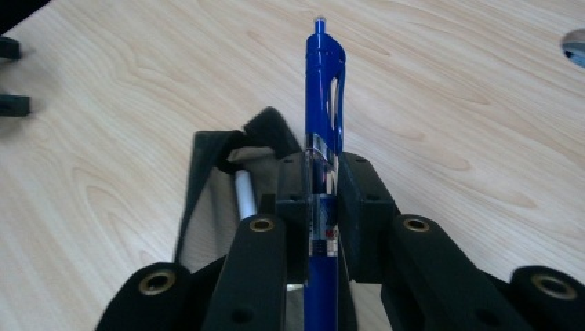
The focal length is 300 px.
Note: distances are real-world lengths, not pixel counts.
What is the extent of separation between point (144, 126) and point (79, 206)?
9.2cm

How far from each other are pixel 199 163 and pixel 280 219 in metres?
0.13

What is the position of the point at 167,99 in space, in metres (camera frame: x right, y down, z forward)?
(-0.127, -0.066, 0.304)

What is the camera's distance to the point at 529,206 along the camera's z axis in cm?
22.0

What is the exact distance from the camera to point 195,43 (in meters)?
0.33

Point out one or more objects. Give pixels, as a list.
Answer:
- blue pen (322, 138)

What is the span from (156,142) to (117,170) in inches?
1.69

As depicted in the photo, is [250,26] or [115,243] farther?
[250,26]

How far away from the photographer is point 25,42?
0.37 metres

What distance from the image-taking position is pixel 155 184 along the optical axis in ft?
0.88

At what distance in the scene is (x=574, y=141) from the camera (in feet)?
0.77

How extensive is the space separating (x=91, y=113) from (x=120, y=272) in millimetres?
172

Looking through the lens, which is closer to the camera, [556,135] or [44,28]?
[556,135]

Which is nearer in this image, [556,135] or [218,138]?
[218,138]

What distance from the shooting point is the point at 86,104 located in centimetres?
31.7

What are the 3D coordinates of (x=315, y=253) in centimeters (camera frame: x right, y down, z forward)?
(0.7, 2.8, 9.4)

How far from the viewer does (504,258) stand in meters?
0.21

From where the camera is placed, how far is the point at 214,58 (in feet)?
1.05
